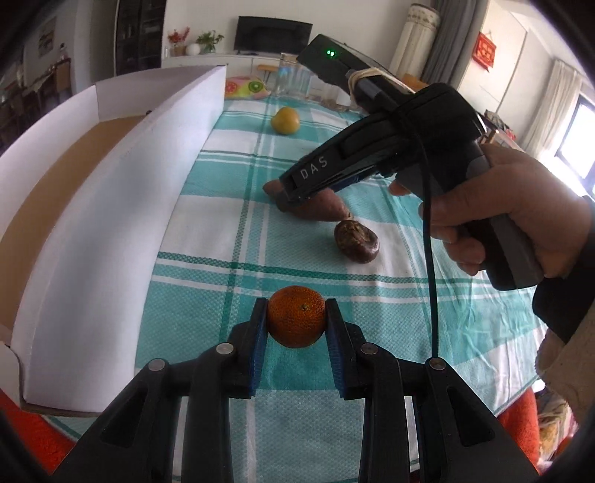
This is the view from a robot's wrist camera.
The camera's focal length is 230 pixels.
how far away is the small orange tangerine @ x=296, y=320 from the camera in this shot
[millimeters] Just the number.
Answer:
103
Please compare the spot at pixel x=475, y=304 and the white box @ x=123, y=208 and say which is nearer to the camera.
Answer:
white box @ x=123, y=208
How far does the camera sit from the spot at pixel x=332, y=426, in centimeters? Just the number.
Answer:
11.9
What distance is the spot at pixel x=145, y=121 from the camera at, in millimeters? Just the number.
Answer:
122
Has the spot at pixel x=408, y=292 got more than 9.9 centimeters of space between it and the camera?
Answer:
yes
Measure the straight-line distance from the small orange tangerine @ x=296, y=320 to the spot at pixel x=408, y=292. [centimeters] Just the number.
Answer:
14.6
